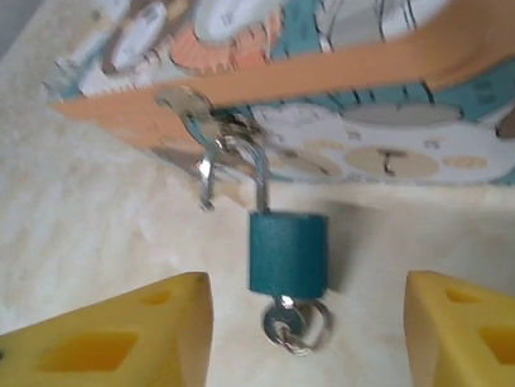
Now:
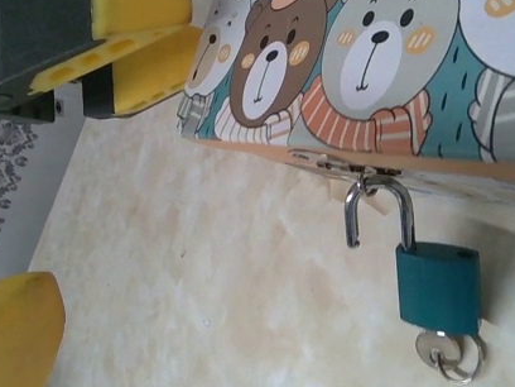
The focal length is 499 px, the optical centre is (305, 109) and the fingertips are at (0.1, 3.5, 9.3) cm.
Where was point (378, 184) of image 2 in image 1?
[237, 139]
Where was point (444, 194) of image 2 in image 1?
[305, 176]
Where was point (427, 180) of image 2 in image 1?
[286, 149]
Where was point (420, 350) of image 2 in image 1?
[267, 328]
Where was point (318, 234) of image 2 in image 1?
[178, 235]
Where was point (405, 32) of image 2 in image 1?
out of view
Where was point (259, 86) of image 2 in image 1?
[131, 39]
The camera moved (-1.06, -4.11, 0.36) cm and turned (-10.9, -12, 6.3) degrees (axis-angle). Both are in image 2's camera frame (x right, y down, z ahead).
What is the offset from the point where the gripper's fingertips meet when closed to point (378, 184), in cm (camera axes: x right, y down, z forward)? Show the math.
Same point in image 1: (237, 139)
Lens distortion: small
With the camera's turn undone = (237, 139) rotated by (10.9, 12, -6.3) degrees = (340, 45)
Disparity in y = 45 - 184 = -139 px
Pixels from centre = 45 - 109 = -64 px
Depth = (focal length × move down - pixels from centre × move ahead) / disparity = (499 × (-4.11) - (-64) × 0.36) / (-139) = (-2050.89 - (-23.04)) / (-139) = -2027.85 / (-139) = 14.6 cm
Right of the camera = (x - centre x) × depth / focal length = (378 - 305) × 14.6 / 499 = 2.1 cm
Down from the camera = (y - centre y) × depth / focal length = (184 - 109) × 14.6 / 499 = 2.2 cm
Offset = (right, down, depth) - fingertips = (2.1, 2.2, 14.6) - (0.1, 3.5, 9.3) = (2.0, -1.3, 5.3) cm
If I closed now, would that point be between the fingertips? no
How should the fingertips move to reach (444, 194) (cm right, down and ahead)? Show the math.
Same point in image 1: (305, 176)
Lens distortion: small
With the camera's turn undone = (305, 176) rotated by (10.9, 12, -6.3) degrees = (413, 75)
Disparity in y = 75 - 194 = -119 px
Pixels from centre = 75 - 109 = -34 px
Depth = (focal length × move down - pixels from centre × move ahead) / disparity = (499 × (-4.11) - (-34) × 0.36) / (-119) = (-2050.89 - (-12.24)) / (-119) = -2038.65 / (-119) = 17.1 cm
Right of the camera = (x - centre x) × depth / focal length = (444 - 305) × 17.1 / 499 = 4.8 cm
Down from the camera = (y - centre y) × depth / focal length = (194 - 109) × 17.1 / 499 = 2.9 cm
Offset = (right, down, depth) - fingertips = (4.8, 2.9, 17.1) - (0.1, 3.5, 9.3) = (4.7, -0.6, 7.8) cm
If I closed now, would that point be between the fingertips? no
